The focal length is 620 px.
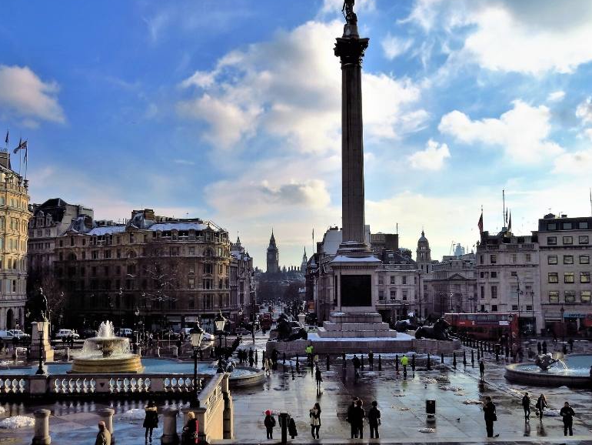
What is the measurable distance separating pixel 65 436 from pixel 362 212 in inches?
1565

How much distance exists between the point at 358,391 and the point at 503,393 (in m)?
7.27

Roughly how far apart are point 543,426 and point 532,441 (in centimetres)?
491

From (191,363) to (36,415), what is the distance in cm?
2155

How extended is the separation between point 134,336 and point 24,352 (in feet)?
44.2

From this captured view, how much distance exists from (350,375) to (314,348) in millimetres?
11872

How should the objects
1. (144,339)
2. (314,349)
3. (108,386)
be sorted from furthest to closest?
(144,339)
(314,349)
(108,386)

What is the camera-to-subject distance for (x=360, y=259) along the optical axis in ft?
176

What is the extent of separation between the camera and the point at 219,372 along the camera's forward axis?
25.6 meters

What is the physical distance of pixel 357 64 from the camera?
56850mm

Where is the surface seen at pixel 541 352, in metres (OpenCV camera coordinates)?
(20.12, 10.68, 50.73)

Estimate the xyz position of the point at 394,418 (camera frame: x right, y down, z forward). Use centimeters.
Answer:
(392, 783, 2477)

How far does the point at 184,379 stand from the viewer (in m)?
26.6

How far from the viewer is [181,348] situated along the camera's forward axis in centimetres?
5374

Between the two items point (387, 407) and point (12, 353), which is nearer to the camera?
point (387, 407)

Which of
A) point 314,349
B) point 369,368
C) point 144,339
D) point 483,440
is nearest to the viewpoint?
point 483,440

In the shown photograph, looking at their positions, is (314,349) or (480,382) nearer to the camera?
(480,382)

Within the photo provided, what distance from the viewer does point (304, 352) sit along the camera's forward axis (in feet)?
160

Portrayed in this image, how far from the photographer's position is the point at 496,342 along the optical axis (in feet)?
210

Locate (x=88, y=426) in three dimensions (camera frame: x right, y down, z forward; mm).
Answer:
(-7082, 6925, 21022)

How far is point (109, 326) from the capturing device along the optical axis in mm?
42089

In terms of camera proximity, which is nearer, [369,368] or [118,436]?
[118,436]

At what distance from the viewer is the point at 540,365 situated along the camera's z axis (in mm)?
37168
